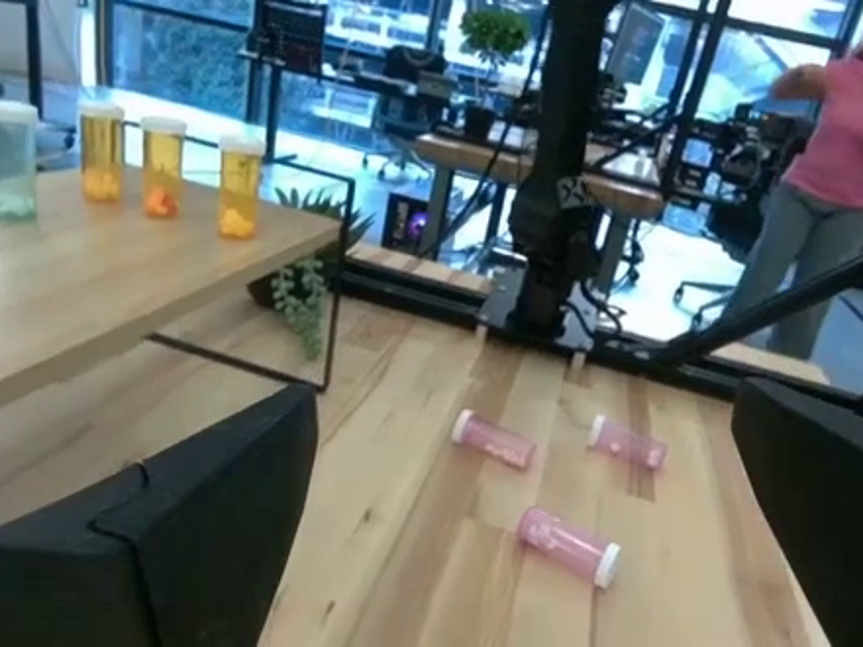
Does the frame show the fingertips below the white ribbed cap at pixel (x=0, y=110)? yes
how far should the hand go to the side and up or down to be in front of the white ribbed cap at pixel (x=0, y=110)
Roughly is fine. 0.26 m to the left, 0.04 m up
